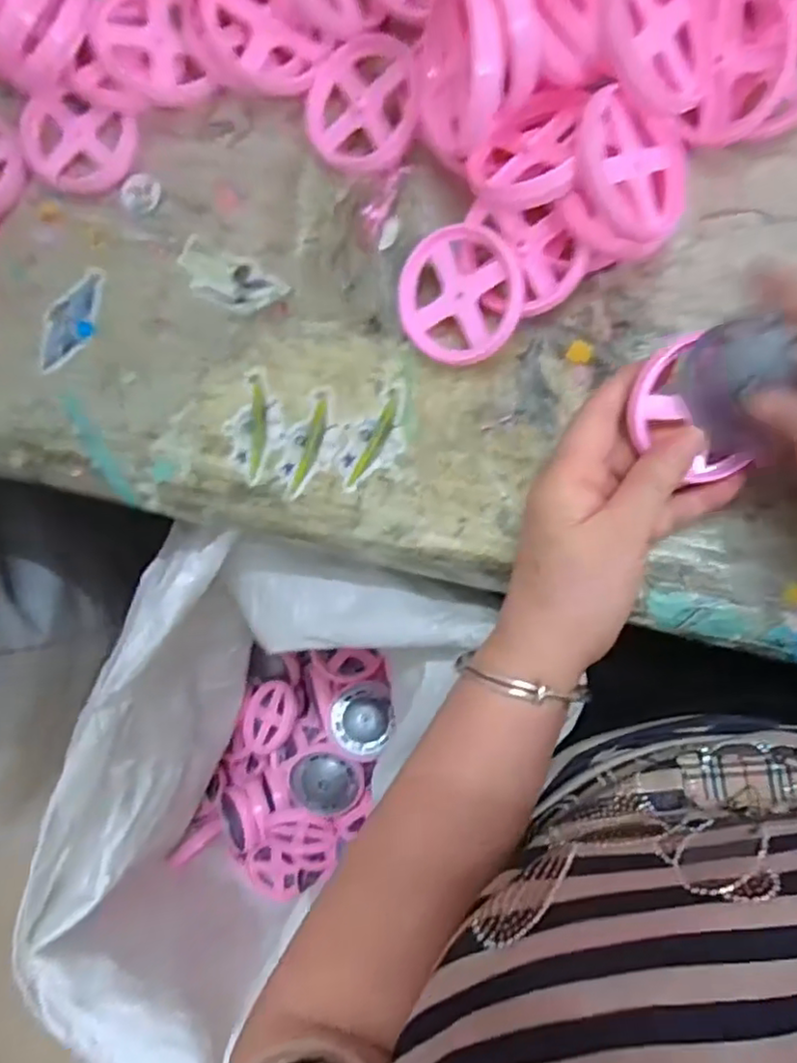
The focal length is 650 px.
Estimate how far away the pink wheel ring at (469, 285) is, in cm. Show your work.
Endpoints: (463, 221), (463, 367)
Actual size ≈ 7.3 cm
Size in pixels = 367 - 221 = 146 px
Depth = focal length * actual size / size in pixels = 650 * 7.3 / 146 = 32.5 cm
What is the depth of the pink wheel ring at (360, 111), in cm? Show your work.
Endpoints: (363, 34), (363, 173)
Actual size ≈ 7.0 cm
Size in pixels = 173 - 34 = 139 px
Depth = focal length * actual size / size in pixels = 650 * 7.0 / 139 = 32.7 cm
